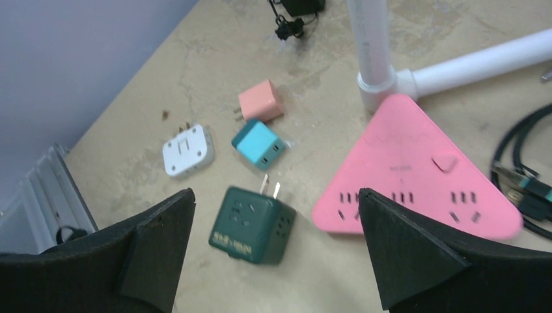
Input: Were both items moved onto the same ray from the camera without changing their distances, which would be the occluder, the white adapter at (189, 151) or the pink triangular socket at (403, 145)?
Options: the white adapter | the pink triangular socket
Output: the pink triangular socket
Input: In a sideways sweep starting at the far right edge of the camera view, does the gripper line up with the pink triangular socket at (403, 145) before or after its current spot?
Options: before | after
Output: before
Input: Is it false that the white adapter at (189, 151) is closer to the camera than the pink triangular socket at (403, 145)?
Options: no | yes
Output: yes
Input: To put the pink triangular socket at (403, 145) dead centre, is aiming the camera a bit more to the left the correct fix?
Options: no | yes
Output: no
Input: If you crop this photo a little at a time from the bottom edge, which of the pink triangular socket at (403, 145) or the dark green cube socket at (256, 218) gets cut off first?
Options: the pink triangular socket | the dark green cube socket
Output: the dark green cube socket
Input: If this photo were printed on thin paper and viewed from the front, which side would the white adapter at (189, 151) be on, right or left?
Options: left | right
Output: left
